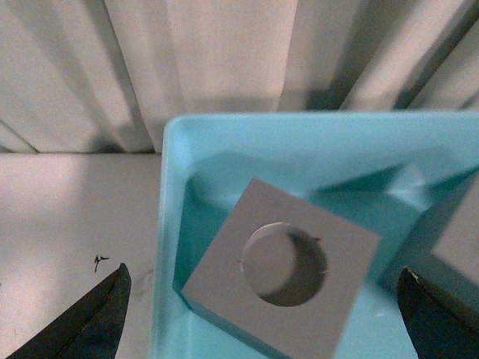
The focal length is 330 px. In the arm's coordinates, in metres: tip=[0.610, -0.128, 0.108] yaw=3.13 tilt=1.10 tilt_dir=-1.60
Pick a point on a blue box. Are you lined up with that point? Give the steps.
Blue box: pixel (376, 169)
Where the gripper would land if it went straight down: (225, 355)
Gap right in the image ≈ 0.125 m
Gap up in the image ≈ 0.141 m
Image right, in the arm's axes = (cos(yaw), sin(yaw)) = (cos(3.13), sin(3.13)) = (-1.000, 0.012)
Image up, in the arm's axes = (-sin(yaw), cos(yaw)) = (-0.012, -1.000)
Move = gap right × image right + gap up × image up = 0.125 × (-1.000, 0.012) + 0.141 × (-0.012, -1.000) = (-0.127, -0.139) m
Target = tip + move = (0.610, -0.128) + (-0.127, -0.139) = (0.483, -0.267) m
Length of the move = √((-0.127)² + (-0.139)²) = 0.188 m
Lined up (within 0.02 m)? 0.188 ≥ 0.02, so no
